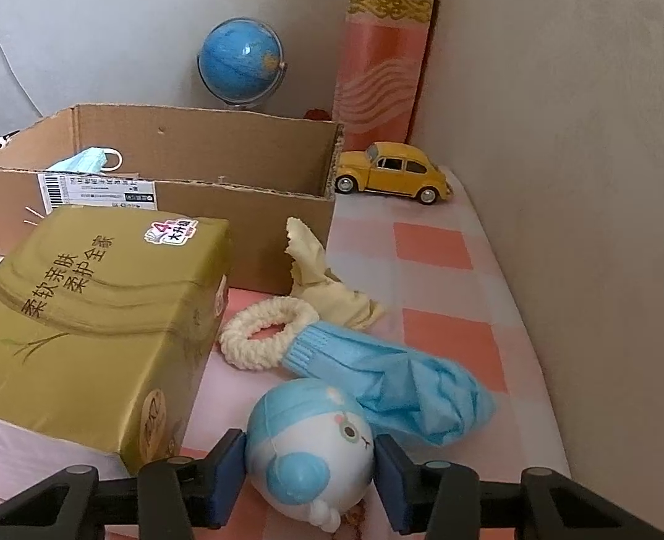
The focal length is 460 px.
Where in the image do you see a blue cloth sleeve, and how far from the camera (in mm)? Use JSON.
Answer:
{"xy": [389, 373], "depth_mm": 174}

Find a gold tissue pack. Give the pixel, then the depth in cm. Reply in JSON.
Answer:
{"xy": [80, 333], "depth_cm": 13.3}

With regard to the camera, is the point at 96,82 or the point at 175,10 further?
the point at 96,82

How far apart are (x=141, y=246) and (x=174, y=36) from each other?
1.176 meters

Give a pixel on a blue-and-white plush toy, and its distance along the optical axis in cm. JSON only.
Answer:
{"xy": [308, 450], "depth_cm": 11.6}

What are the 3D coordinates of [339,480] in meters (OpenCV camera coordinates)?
(0.002, 0.056, 0.114)

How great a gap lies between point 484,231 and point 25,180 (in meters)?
0.348

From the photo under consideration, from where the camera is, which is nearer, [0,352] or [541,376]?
[0,352]

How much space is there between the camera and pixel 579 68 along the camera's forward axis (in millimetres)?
245

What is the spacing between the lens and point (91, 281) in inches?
6.11

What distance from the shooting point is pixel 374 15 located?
70.7cm

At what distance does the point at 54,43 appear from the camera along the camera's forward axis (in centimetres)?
108.1

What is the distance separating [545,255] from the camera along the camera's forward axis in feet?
0.888

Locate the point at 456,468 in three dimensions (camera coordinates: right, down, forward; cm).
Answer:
(2.7, 4.1, 8.9)

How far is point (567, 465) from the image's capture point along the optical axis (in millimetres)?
188

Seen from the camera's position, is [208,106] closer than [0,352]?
No

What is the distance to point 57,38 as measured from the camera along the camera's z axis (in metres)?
1.074

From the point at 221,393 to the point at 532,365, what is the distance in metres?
0.171

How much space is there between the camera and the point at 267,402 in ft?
0.436

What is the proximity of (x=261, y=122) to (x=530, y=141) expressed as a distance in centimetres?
20.2

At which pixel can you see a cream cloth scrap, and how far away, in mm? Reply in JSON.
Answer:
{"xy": [327, 283], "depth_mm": 226}

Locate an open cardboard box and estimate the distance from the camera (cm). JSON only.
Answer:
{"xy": [178, 193], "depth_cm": 22.5}

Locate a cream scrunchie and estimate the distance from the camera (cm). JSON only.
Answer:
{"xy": [268, 333], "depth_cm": 21.9}
